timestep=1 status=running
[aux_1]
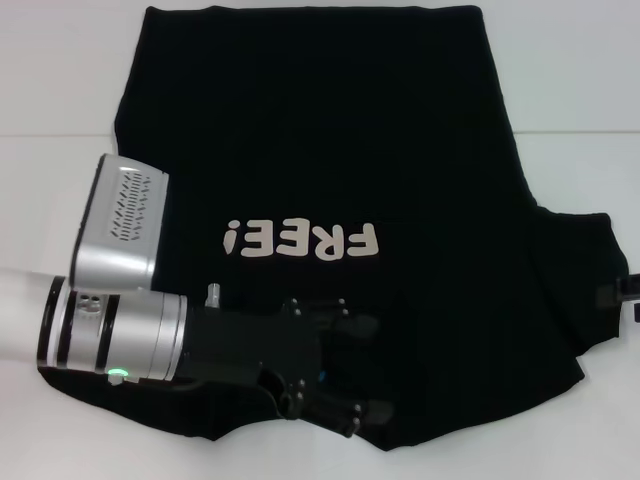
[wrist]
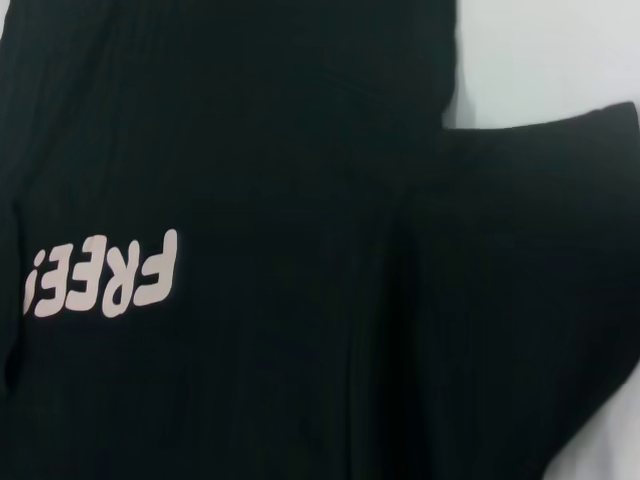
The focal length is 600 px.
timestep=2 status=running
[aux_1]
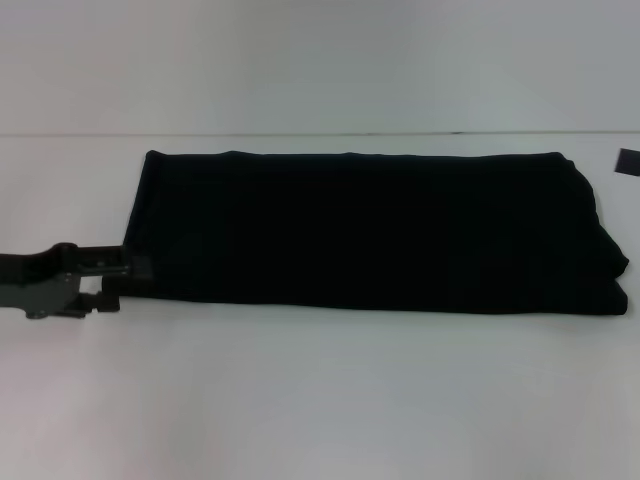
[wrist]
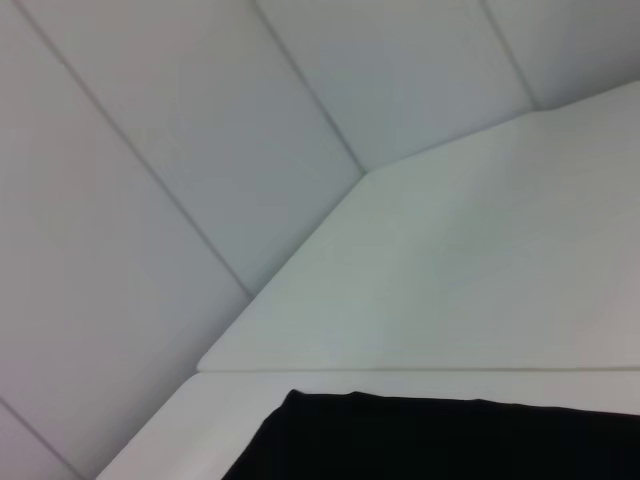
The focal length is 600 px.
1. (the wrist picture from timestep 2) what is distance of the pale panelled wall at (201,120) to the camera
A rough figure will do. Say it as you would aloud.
forty-one inches
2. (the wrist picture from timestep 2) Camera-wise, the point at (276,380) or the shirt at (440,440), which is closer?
the shirt at (440,440)
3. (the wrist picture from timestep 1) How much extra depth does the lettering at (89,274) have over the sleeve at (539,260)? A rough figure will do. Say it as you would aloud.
seven inches
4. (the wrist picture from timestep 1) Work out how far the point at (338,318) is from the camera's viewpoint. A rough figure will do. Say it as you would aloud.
eleven inches
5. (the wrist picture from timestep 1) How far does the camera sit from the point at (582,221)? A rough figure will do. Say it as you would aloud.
nine inches
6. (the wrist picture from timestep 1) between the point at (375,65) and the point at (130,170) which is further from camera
the point at (130,170)
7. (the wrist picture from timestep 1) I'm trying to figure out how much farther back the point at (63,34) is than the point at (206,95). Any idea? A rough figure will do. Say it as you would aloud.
six inches
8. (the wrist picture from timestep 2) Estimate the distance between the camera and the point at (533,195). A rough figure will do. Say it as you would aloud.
thirty inches
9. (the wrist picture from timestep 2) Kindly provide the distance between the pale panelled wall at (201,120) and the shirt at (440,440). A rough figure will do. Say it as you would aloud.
twenty-eight inches
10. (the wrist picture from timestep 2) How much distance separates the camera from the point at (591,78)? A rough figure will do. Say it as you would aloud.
thirty-seven inches
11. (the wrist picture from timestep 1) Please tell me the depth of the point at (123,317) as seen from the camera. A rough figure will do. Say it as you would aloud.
fifteen inches
